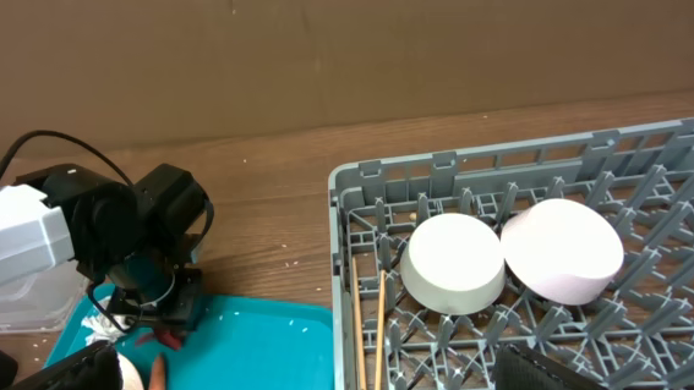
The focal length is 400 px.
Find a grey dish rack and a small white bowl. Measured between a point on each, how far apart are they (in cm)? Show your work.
Grey dish rack: at (624, 338), depth ≈ 42.4 cm
Small white bowl: at (453, 257), depth ≈ 42.8 cm
Gap in the image plane ≈ 20.4 cm
Depth gap = 42.8 - 42.4 = 0.4 cm
Distance = sqrt(gap in the image plane^2 + depth gap^2) = sqrt(20.4^2 + 0.4^2) = 20.4 cm
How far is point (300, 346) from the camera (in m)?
0.499
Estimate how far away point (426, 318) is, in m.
0.481
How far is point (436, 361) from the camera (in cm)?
45.0
